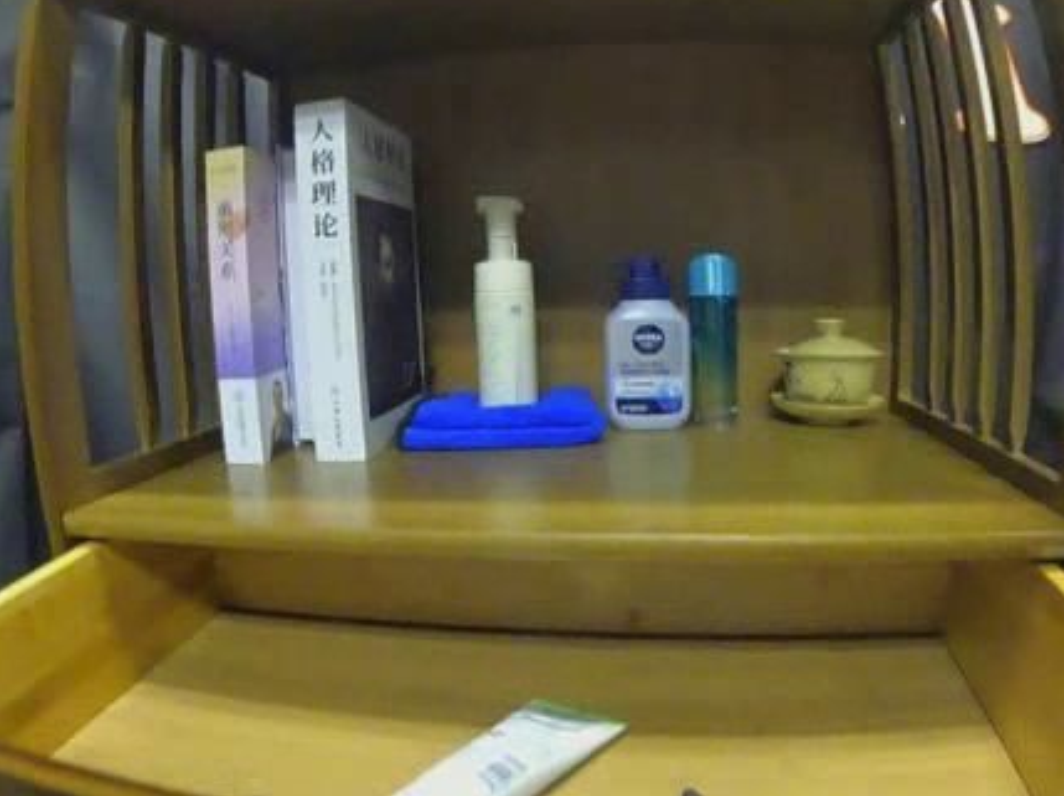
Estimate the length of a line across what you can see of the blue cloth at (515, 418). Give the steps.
Actual size ≈ 13.1 cm
Edge pixels: (404, 424), (600, 415)
Apparent size = sqrt((600 - 404)^2 + (424 - 415)^2) = 196 px
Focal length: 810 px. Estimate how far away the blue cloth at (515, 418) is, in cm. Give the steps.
Depth = focal length * actual size / apparent size = 810 * 13.1 / 196 = 54.1 cm
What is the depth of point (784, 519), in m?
0.34
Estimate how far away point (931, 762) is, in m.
0.32
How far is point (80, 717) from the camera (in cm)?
38.7
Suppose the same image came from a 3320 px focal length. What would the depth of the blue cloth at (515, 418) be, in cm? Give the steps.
Depth = focal length * actual size / apparent size = 3320 * 13.1 / 196 = 221.9 cm
